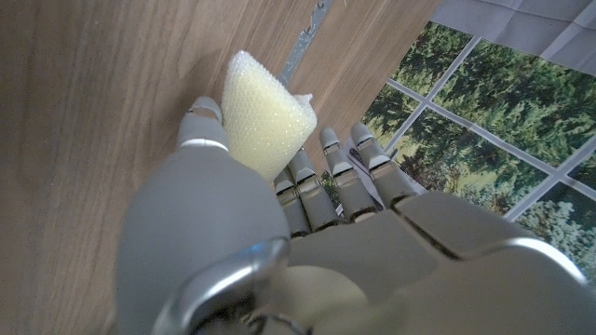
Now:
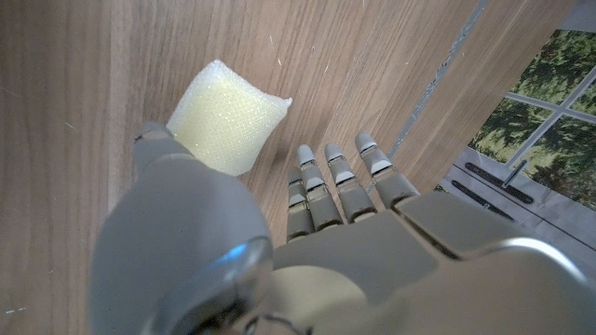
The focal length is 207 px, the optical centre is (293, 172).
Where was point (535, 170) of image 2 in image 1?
[403, 159]
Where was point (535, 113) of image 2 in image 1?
[407, 103]
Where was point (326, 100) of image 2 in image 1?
out of view
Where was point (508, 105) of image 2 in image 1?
[388, 92]
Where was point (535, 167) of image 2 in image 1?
[402, 156]
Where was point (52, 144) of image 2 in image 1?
out of view
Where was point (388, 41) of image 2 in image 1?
out of view
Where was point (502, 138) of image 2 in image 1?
[381, 125]
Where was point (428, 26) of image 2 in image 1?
out of view
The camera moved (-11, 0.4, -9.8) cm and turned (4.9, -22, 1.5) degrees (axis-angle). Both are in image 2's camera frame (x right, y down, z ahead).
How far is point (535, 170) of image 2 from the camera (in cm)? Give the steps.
Match in image 1: (403, 159)
Lens distortion: small
With the camera's turn undone = (403, 159) rotated by (-4.9, 22, -1.5) degrees = (539, 170)
Parallax in x = 539 − 535 = 4 px, too small to triangulate
Estimated depth ≈ 38.0 cm
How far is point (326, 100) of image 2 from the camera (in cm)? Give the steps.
Match in image 1: out of view, so can't triangulate
Estimated depth ≈ 23.3 cm
